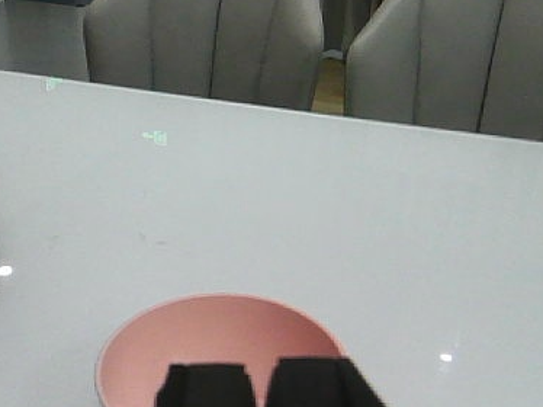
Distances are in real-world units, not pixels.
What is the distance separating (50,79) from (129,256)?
0.536m

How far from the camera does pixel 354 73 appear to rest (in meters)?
1.242

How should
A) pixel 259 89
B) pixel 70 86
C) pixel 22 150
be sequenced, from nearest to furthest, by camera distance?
pixel 22 150, pixel 70 86, pixel 259 89

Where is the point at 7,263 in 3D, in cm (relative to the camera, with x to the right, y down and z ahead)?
(-21.2, 4.9, 57.0)

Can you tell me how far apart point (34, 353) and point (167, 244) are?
0.570 ft

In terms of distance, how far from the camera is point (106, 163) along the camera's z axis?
771 mm

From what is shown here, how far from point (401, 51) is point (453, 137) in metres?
0.410

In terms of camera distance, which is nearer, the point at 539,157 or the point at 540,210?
the point at 540,210

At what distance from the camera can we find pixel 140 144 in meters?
0.825

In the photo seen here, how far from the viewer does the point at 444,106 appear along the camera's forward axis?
4.295ft

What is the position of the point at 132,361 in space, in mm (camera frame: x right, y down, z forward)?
(-78, 89, 399)

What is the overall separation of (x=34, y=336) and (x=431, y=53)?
0.985 metres

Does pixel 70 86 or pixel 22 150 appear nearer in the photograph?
pixel 22 150

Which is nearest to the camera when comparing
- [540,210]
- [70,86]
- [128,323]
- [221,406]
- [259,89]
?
[221,406]

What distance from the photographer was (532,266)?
2.026ft

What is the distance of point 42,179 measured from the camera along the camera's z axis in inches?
28.48

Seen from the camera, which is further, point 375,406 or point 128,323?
point 128,323

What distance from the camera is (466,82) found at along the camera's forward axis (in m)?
1.299

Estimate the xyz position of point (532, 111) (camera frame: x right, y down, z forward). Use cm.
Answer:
(44.8, -15.8, 126.1)

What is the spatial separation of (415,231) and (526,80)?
70.7cm

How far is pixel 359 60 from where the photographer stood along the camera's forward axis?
123.5 cm

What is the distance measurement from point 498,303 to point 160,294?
262 mm

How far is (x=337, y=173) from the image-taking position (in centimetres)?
78.0
